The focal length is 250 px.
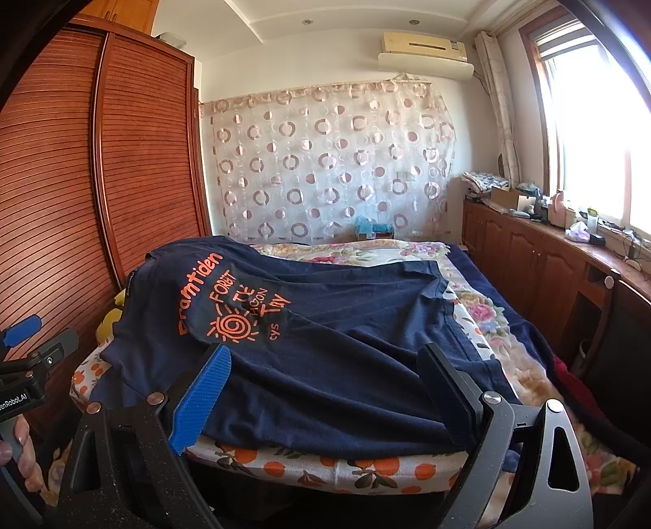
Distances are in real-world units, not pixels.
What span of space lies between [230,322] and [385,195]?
6.574 feet

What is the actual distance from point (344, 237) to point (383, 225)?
1.217 feet

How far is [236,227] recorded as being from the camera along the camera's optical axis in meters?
2.38

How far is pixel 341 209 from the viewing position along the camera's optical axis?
2.21 meters

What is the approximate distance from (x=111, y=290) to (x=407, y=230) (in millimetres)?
2177

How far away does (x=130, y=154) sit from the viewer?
0.75m

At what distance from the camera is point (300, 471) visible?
7.81 inches

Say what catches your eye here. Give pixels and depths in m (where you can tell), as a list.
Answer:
- cluttered wooden cabinet [549,252]
- patterned curtain [325,162]: 2.044 m

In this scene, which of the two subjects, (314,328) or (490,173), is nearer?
(314,328)

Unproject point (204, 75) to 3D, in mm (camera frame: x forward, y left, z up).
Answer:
(1707, 1215, 2010)

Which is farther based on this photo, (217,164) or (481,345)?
(217,164)

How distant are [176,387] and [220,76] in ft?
9.02

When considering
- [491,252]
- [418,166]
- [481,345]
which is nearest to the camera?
[481,345]

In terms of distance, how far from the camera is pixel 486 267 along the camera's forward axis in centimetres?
172.0

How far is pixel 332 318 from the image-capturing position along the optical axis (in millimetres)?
427

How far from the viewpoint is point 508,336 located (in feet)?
2.18

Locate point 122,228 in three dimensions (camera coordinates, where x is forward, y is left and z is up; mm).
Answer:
(774, 832, 196)

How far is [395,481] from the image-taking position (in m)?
0.18
